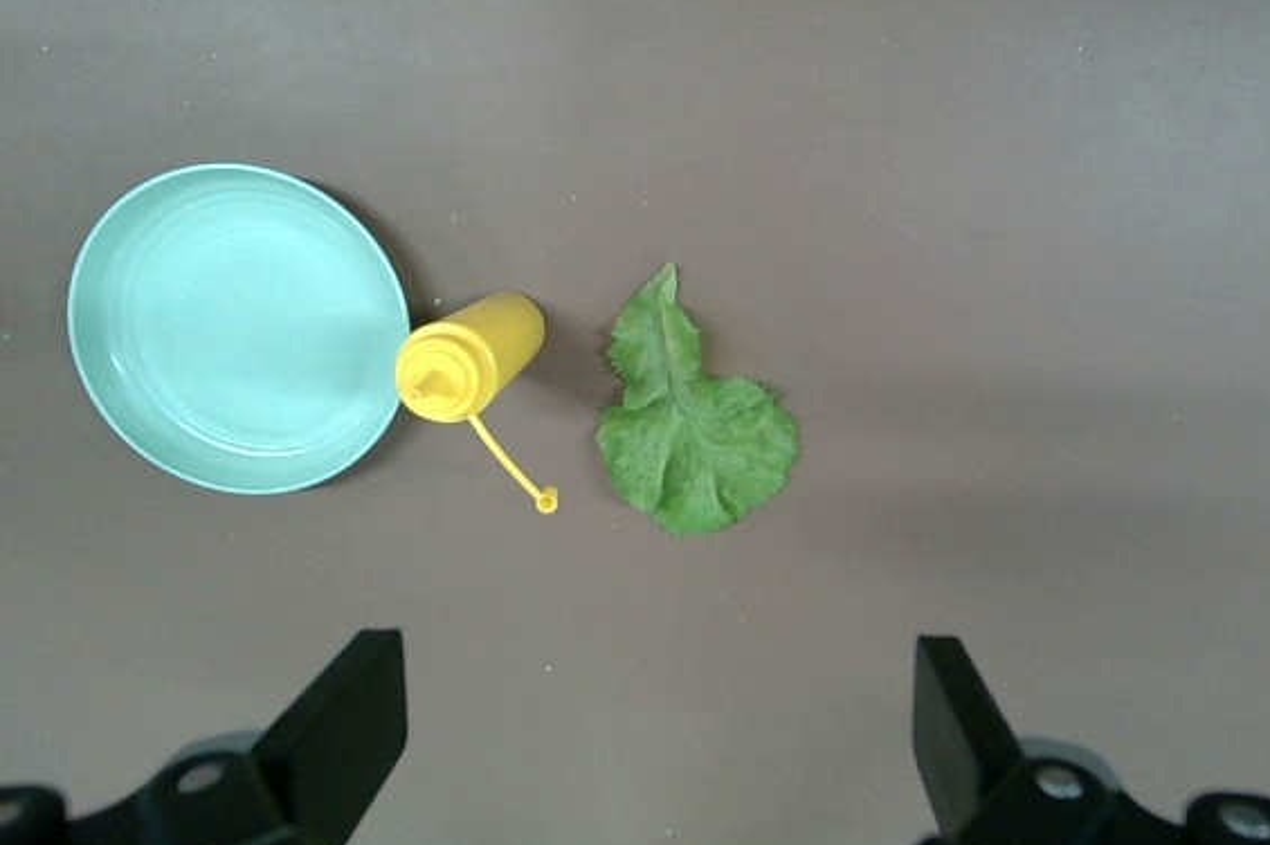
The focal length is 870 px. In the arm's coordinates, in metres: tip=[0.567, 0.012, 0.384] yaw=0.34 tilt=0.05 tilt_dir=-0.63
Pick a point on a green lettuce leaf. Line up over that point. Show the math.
Green lettuce leaf: at (702, 448)
Going straight down, the gripper lands at: (683, 342)
Gap right in the image ≈ 0.010 m
Gap up in the image ≈ -0.068 m
Image right, in the arm's axes = (cos(yaw), sin(yaw)) = (cos(0.34), sin(0.34)) = (0.943, 0.333)
Image up, in the arm's axes = (-sin(yaw), cos(yaw)) = (-0.333, 0.943)
Move = gap right × image right + gap up × image up = 0.010 × (0.943, 0.333) + (-0.068) × (-0.333, 0.943) = (0.032, -0.061) m
Target = tip + move = (0.567, 0.012) + (0.032, -0.061) = (0.599, -0.049) m
Distance to move = √(0.032² + (-0.061)²) = 0.069 m
Already lined up (within 0.02 m)? 0.069 ≥ 0.02, so no
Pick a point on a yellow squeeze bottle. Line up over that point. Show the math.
Yellow squeeze bottle: at (457, 362)
Going straight down, the gripper lands at: (683, 342)
Gap right in the image ≈ -0.101 m
Gap up in the image ≈ 0.014 m (measured parallel to the ground, though from here the point appears below the landing spot)
Image right, in the arm's axes = (cos(yaw), sin(yaw)) = (cos(0.34), sin(0.34)) = (0.943, 0.333)
Image up, in the arm's axes = (-sin(yaw), cos(yaw)) = (-0.333, 0.943)
Move = gap right × image right + gap up × image up = -0.101 × (0.943, 0.333) + 0.014 × (-0.333, 0.943) = (-0.100, -0.020) m
Target = tip + move = (0.567, 0.012) + (-0.100, -0.020) = (0.467, -0.008) m
Distance to move = √((-0.100)² + (-0.020)²) = 0.102 m
Already lined up (within 0.02 m)? 0.102 ≥ 0.02, so no
